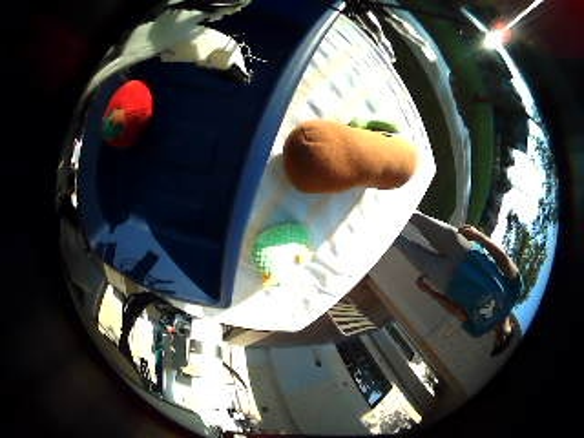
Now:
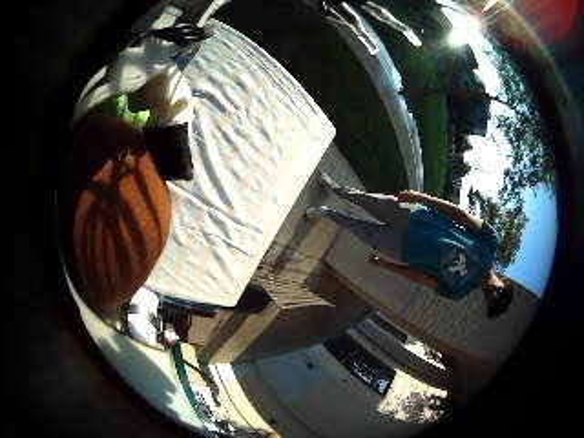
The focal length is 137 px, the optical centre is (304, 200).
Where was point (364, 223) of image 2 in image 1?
[419, 248]
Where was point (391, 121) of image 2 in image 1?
[448, 129]
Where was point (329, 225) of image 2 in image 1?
hidden
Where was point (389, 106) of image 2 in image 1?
[447, 113]
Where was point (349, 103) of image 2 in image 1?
hidden
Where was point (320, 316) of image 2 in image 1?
hidden
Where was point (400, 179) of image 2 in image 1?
[449, 193]
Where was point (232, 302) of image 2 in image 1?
[300, 328]
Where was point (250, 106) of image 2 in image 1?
hidden
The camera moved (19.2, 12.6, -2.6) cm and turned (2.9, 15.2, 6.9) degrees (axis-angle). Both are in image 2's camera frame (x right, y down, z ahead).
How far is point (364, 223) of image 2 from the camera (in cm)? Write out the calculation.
Match in image 1: (419, 248)
Lens distortion: too large to triangulate
Depth by eye: about 113.7 cm
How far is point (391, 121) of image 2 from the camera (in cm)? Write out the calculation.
Match in image 1: (448, 129)
Lens distortion: too large to triangulate
Depth by eye: about 203.1 cm
